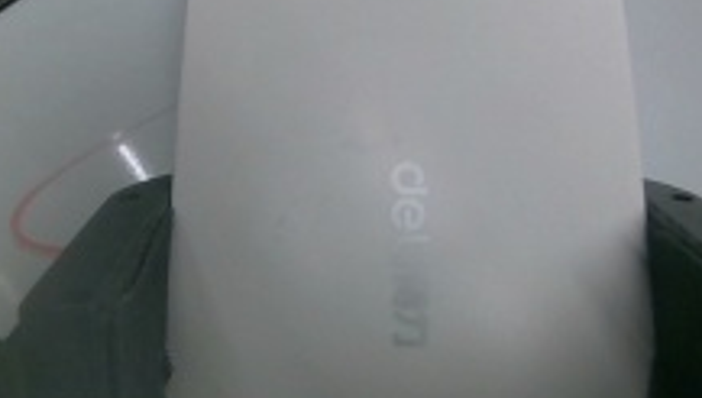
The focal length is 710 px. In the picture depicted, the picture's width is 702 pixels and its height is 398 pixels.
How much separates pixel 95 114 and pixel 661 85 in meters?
0.103

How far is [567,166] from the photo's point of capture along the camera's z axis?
0.089m

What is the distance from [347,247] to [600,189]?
0.106ft

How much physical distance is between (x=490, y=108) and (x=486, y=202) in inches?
0.49

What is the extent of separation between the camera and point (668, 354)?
0.274 feet

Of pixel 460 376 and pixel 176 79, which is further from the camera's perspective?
pixel 176 79

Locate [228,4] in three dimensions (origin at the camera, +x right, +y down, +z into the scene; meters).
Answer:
(-0.017, -0.027, 0.095)

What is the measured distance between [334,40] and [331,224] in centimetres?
2.5

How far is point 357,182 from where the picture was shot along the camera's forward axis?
0.088 metres

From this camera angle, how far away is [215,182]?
8.9cm

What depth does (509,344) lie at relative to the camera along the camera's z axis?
0.276 feet

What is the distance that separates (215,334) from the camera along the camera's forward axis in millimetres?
85

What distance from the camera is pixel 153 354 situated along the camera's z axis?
0.080m

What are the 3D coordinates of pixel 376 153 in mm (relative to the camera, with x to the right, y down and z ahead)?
(3, -6, 88)

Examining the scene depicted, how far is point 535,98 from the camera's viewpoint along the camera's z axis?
91mm

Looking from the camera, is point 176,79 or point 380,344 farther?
point 176,79

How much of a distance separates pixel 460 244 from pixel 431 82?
0.070 feet

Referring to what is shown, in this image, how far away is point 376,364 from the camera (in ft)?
0.274

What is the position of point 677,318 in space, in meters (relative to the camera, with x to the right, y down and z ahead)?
(0.037, 0.014, 0.082)

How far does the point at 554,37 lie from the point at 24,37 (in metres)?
0.091

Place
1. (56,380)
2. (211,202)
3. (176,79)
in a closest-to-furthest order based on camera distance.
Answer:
(56,380), (211,202), (176,79)

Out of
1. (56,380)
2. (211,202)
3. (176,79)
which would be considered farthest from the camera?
(176,79)

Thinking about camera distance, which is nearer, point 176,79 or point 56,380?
point 56,380
